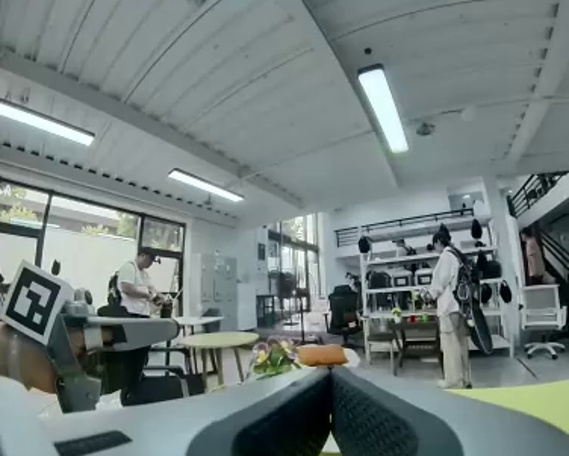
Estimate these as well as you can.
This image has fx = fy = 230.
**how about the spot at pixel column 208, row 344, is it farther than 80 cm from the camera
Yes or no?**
Yes.

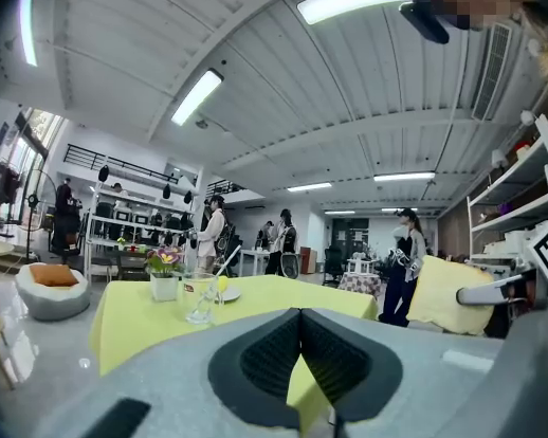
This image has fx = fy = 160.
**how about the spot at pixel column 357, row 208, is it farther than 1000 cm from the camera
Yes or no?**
No.

